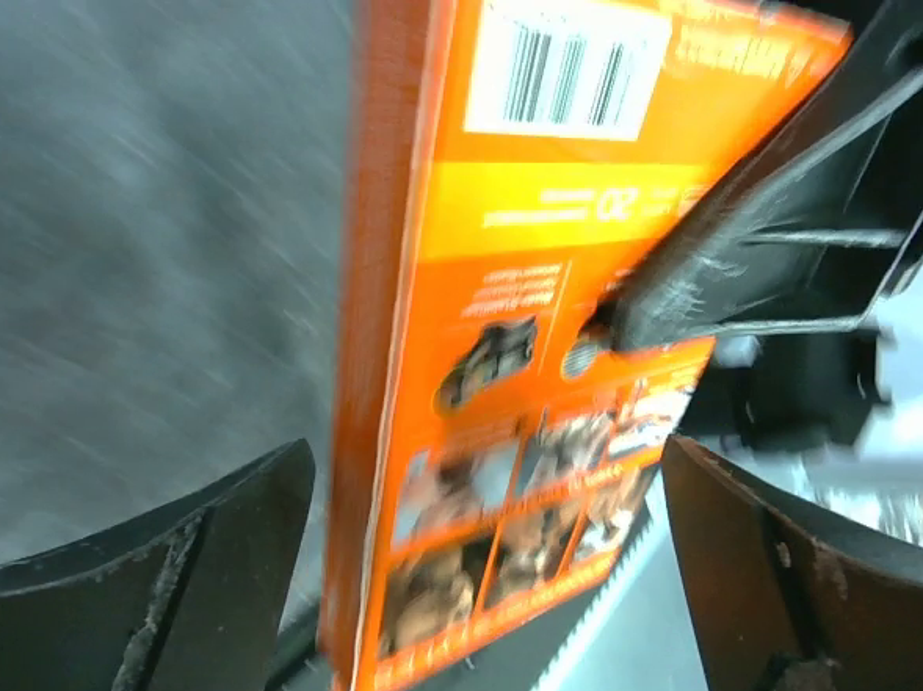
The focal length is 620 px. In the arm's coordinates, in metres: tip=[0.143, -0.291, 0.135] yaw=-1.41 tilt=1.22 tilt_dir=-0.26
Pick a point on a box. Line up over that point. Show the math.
Box: pixel (538, 140)
Going straight down, the gripper lands at: (486, 454)
Error right in the picture: about -0.041 m, after correcting for the viewing angle (in raw pixels, the point is right of the landing spot)
Error up in the picture: about 0.045 m
Picture right, in the arm's axes = (cos(yaw), sin(yaw)) = (cos(-1.41), sin(-1.41)) = (0.160, -0.987)
Picture up, in the arm's axes = (-sin(yaw), cos(yaw)) = (0.987, 0.160)
Move = error right * picture right + error up * picture up = -0.041 * (0.160, -0.987) + 0.045 * (0.987, 0.160) = (0.038, 0.048) m
Goal = tip + move = (0.143, -0.291) + (0.038, 0.048) = (0.181, -0.243) m
Distance to move = sqrt(0.038^2 + 0.048^2) = 0.061 m
Lined up to begin with (within 0.02 m)? 0.061 >= 0.02, so no
